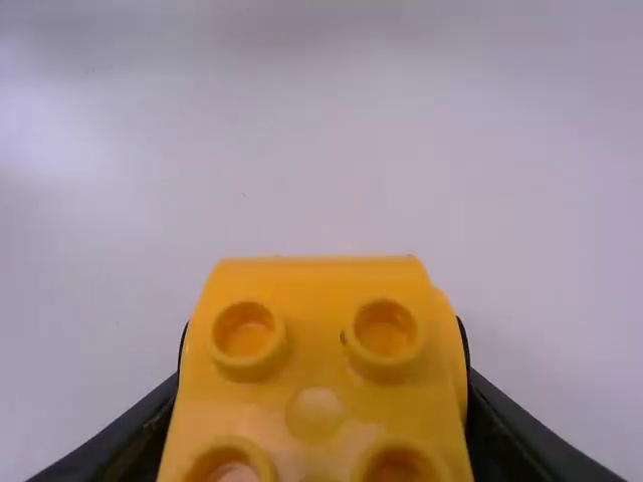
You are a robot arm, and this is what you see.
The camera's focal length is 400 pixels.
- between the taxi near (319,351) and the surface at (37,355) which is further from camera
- The surface at (37,355)
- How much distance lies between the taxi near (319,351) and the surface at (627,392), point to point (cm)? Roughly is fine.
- 9 cm
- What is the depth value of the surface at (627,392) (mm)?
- 98 mm
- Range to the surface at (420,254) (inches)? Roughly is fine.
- 5 in
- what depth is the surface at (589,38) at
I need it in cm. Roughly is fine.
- 21 cm
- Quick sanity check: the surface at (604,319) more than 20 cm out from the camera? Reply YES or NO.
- NO
